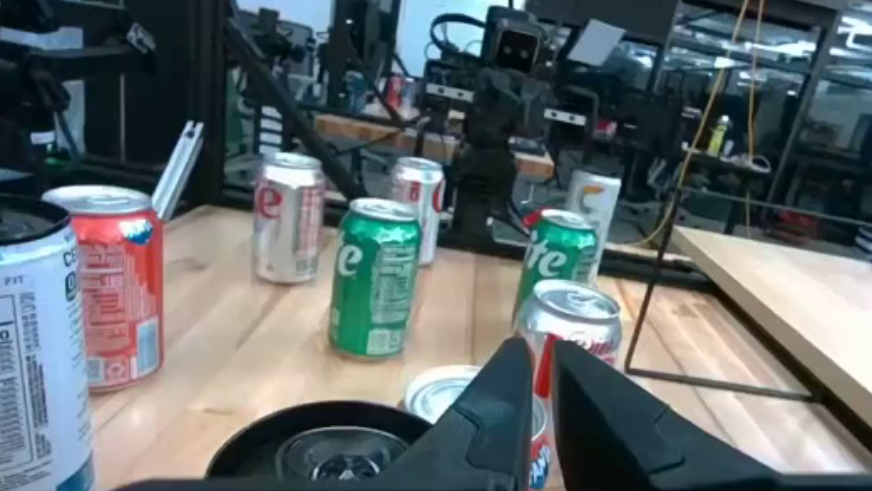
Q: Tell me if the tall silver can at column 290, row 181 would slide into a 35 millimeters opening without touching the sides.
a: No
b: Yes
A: a
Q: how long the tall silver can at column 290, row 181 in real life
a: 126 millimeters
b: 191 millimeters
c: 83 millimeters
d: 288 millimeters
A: a
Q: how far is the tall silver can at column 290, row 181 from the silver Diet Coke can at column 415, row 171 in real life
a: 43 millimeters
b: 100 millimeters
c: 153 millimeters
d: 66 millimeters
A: c
